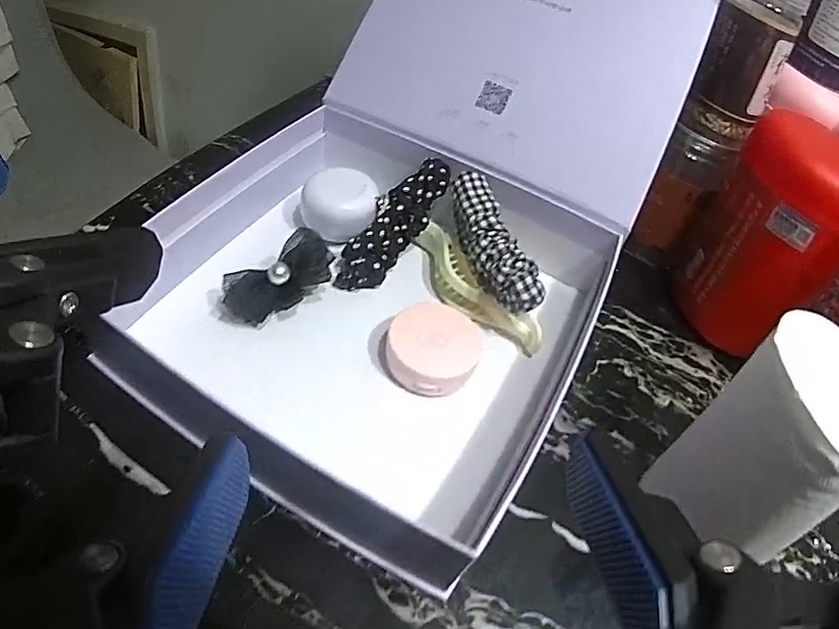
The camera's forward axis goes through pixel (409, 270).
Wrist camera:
With the camera at the origin and axes x forward, y left, z up, what are the coordinates of the polka-dot scrunchie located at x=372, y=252 in centimetres? 33.7, 2.0, 2.2
Find the red canister in the camera frame (x forward, y left, z up) and report its coordinates in centimetres. 26.4, -22.3, 5.2
In the camera's frame, with x forward, y left, z up, what is the (x, y, z) position of the pink round compact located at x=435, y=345 in centimetres? 29.5, -1.5, -2.9
In the camera's frame, with x forward, y left, z up, what is the (x, y, z) position of the black bow clip in centimetres? 29.5, 8.0, -0.3
